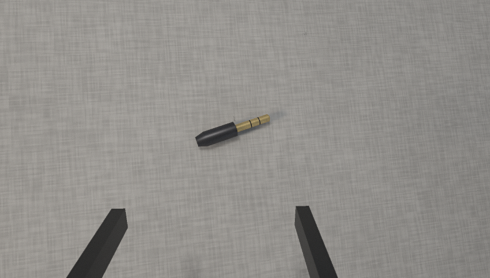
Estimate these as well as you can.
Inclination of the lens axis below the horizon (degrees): 78
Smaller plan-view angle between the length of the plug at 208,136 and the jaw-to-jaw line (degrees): 20
